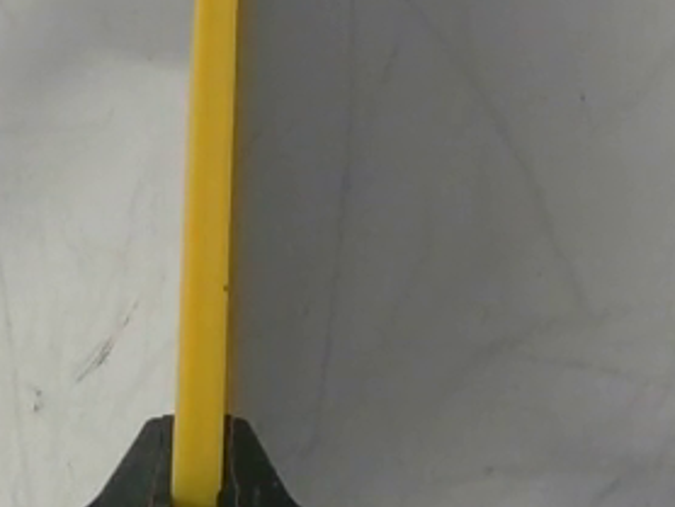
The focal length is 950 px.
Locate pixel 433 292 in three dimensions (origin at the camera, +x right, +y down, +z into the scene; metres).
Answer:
(0.026, 0.011, 0.275)

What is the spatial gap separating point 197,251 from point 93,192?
0.299 m

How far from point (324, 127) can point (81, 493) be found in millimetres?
168

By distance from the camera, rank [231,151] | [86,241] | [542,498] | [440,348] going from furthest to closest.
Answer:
[86,241]
[440,348]
[542,498]
[231,151]

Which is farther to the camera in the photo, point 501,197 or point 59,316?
point 59,316

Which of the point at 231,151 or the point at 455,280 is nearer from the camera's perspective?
the point at 231,151

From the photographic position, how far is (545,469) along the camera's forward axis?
23.9cm

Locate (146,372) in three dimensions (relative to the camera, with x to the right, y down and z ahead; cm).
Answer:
(-7.2, 4.5, 34.9)

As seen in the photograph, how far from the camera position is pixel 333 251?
0.999ft

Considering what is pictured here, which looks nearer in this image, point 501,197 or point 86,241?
point 501,197

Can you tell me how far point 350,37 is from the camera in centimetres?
32.5

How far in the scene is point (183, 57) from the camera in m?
0.386

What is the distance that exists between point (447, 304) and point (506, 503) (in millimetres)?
58

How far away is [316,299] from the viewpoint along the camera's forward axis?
30.3cm

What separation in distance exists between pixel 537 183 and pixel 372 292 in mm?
58

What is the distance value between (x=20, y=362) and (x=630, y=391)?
27.5cm

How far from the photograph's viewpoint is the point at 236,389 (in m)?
0.315

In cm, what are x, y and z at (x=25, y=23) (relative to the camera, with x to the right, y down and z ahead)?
(-16.3, -12.1, 48.8)

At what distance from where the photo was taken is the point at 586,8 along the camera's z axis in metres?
0.270

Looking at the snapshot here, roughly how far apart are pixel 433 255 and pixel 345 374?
0.144 feet

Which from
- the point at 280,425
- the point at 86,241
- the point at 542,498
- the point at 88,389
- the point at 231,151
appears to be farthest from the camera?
the point at 86,241

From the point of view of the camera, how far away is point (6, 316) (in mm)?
426

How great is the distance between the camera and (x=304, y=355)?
0.984 ft
